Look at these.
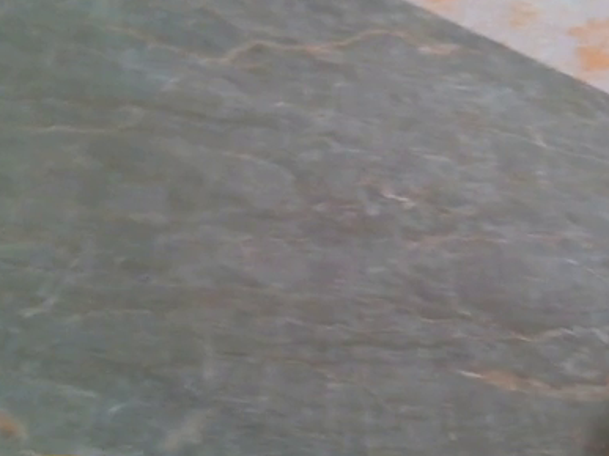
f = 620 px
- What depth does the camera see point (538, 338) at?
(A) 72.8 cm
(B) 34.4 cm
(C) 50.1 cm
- (B) 34.4 cm
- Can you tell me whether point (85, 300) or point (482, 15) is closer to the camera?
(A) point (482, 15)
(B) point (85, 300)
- (B) point (85, 300)
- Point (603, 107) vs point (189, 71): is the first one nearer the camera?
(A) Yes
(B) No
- (B) No
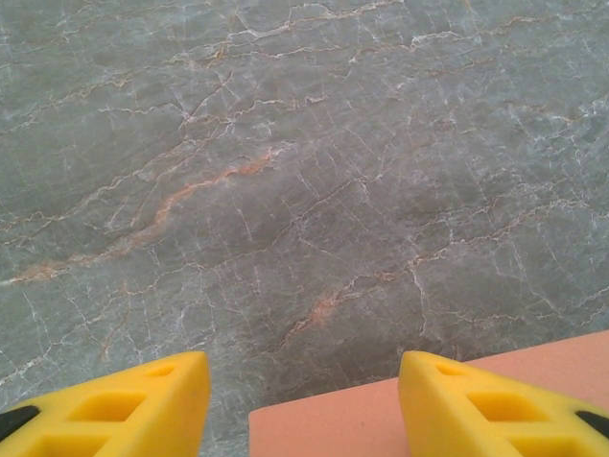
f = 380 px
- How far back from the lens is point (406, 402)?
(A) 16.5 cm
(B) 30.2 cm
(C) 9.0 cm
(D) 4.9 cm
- (C) 9.0 cm
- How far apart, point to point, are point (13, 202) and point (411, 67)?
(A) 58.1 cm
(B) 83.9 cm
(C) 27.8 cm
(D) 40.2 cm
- (C) 27.8 cm
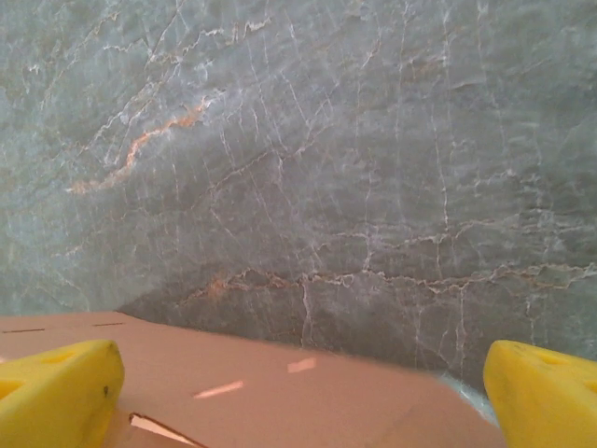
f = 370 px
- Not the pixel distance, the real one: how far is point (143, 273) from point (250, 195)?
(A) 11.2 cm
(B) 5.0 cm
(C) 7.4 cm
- (A) 11.2 cm
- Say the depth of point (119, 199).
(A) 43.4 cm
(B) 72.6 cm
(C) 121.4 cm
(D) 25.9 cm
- (D) 25.9 cm
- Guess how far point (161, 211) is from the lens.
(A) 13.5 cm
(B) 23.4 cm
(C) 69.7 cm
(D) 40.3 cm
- (B) 23.4 cm
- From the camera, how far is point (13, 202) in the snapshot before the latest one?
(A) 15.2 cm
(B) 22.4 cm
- (B) 22.4 cm
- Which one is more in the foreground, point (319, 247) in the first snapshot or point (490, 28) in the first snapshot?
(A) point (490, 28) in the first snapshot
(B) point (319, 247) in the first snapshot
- (B) point (319, 247) in the first snapshot
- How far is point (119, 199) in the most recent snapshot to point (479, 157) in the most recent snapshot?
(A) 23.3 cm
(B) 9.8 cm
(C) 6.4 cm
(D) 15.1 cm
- (A) 23.3 cm
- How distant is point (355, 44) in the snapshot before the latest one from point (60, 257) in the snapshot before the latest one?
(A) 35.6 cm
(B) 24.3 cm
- (B) 24.3 cm
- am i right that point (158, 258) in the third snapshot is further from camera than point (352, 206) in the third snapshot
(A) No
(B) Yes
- (B) Yes
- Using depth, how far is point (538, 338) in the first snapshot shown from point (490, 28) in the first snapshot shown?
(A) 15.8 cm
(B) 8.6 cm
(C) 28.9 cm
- (C) 28.9 cm
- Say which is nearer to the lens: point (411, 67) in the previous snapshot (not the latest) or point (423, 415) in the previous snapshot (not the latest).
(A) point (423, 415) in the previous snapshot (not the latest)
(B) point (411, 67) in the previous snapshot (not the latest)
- (A) point (423, 415) in the previous snapshot (not the latest)
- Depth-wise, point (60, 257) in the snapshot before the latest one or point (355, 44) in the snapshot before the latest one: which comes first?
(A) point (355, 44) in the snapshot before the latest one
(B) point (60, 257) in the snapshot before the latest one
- (B) point (60, 257) in the snapshot before the latest one
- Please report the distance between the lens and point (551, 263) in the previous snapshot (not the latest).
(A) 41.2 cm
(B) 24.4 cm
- (B) 24.4 cm
